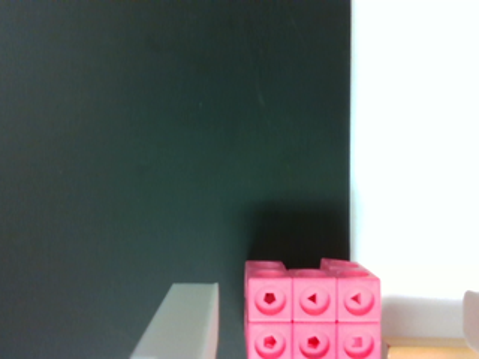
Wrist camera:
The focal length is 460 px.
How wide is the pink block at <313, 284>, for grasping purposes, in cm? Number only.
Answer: 1.9
